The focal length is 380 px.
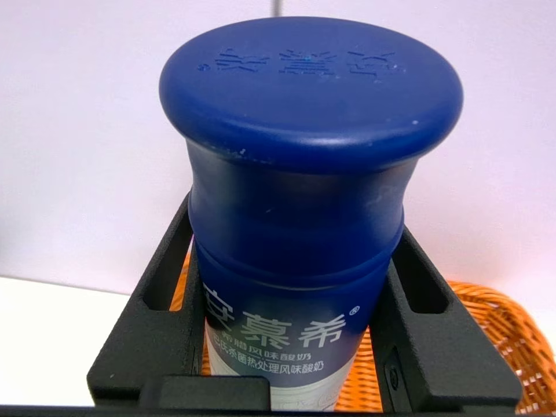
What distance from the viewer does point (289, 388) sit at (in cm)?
9.2

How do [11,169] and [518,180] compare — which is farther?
[11,169]

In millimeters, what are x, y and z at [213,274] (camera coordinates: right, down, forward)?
(-14, 14, 77)

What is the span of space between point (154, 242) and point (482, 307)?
287 mm

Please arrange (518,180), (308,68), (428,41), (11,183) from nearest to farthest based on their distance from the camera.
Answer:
(308,68) < (428,41) < (518,180) < (11,183)

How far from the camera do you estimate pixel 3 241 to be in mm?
366

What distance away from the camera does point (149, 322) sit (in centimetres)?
7.1

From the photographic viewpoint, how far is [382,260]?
0.247ft

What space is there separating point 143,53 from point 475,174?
0.241 metres

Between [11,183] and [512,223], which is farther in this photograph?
[11,183]

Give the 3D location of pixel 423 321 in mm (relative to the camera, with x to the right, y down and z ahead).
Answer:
(27, 22, 74)

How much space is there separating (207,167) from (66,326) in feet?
1.289

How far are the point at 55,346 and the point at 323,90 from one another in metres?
0.400

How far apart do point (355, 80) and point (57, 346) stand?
0.401 m

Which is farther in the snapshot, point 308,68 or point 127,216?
point 127,216

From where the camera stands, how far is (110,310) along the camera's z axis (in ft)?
1.265

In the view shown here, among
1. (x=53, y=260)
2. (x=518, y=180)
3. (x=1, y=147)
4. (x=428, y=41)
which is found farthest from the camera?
(x=53, y=260)

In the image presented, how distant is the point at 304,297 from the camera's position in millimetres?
72

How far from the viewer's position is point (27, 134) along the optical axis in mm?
284

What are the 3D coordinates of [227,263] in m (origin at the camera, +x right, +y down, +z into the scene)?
(-0.010, 0.011, 0.072)

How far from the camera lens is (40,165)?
30.1 centimetres

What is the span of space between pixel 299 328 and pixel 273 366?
16mm

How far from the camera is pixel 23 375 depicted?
32.6 cm
